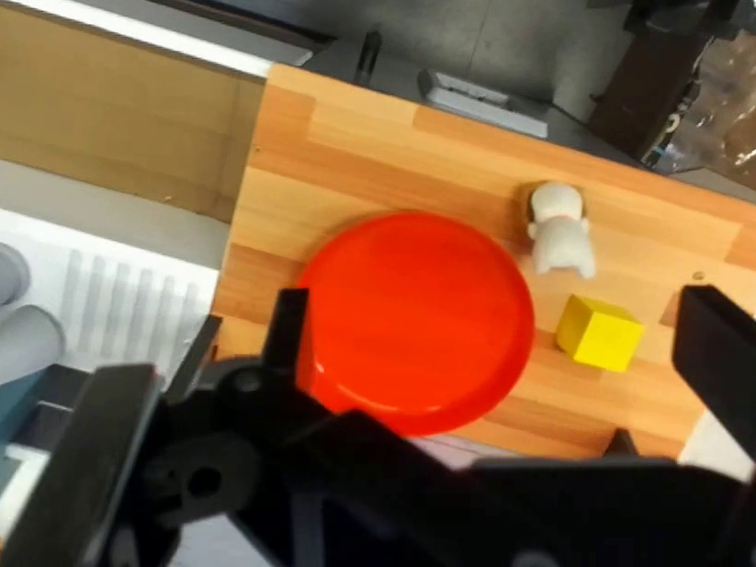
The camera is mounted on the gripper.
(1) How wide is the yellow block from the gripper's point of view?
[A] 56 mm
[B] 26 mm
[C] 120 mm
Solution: [A]
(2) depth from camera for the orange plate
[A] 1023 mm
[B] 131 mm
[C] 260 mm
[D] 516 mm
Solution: [D]
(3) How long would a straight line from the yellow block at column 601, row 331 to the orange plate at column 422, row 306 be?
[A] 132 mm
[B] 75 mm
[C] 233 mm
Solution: [A]
